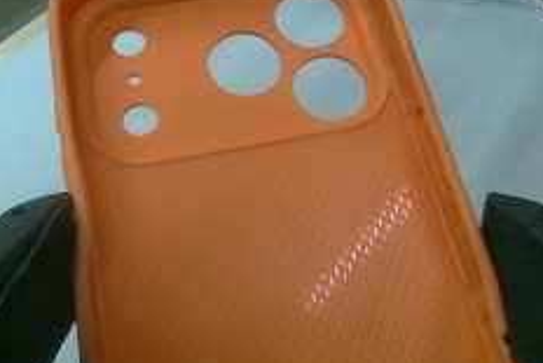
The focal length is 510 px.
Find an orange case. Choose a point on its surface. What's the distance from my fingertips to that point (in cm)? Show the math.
Where the fingertips would meet: pixel (271, 223), depth ≈ 11.4 cm
Orange case: pixel (286, 300), depth ≈ 9.1 cm
Ahead = object depth - fingertip depth = 9.1 - 11.4 = -2.3 cm
Right of the fingertips ≈ 0.1 cm
Down from the fingertips ≈ 1.2 cm
Straight-line distance = √(ahead² + right² + down²) = √((-2.3)² + 0.1² + 1.2²) = 2.6 cm
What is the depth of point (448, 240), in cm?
9.3
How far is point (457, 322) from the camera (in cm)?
8.9
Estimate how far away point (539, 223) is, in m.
0.08
